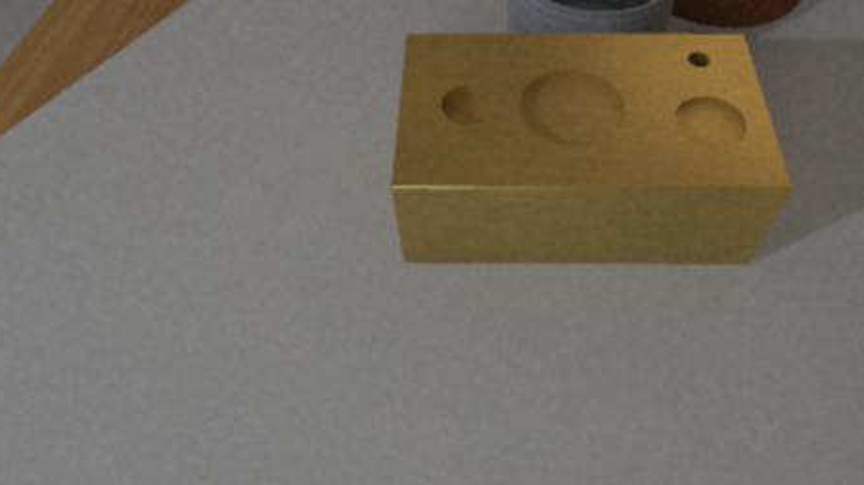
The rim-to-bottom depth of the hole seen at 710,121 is 0.3 centimeters.
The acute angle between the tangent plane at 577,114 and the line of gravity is 90°.
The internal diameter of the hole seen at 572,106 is 3.9 centimeters.
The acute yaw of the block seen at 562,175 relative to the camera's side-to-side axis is 3°.
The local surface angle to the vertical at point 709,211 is 0°.
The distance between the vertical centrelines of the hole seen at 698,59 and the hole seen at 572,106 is 5.7 centimeters.
